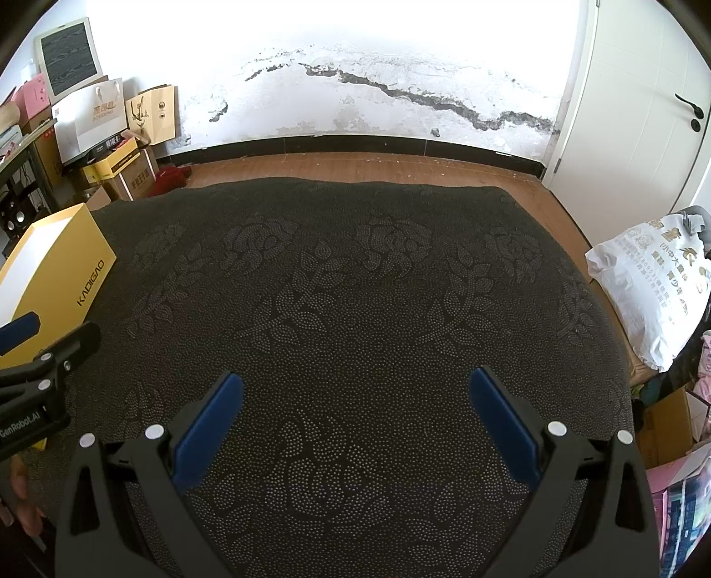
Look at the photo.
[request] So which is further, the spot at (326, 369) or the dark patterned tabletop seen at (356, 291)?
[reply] the dark patterned tabletop seen at (356, 291)
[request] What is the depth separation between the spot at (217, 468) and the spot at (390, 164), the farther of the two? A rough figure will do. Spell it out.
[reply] forty-seven inches
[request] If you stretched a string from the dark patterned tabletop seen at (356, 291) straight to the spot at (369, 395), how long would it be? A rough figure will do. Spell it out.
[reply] four inches
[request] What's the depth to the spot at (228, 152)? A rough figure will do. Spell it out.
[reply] fifty-five inches
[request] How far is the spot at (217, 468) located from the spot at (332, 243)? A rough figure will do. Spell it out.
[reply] ten inches
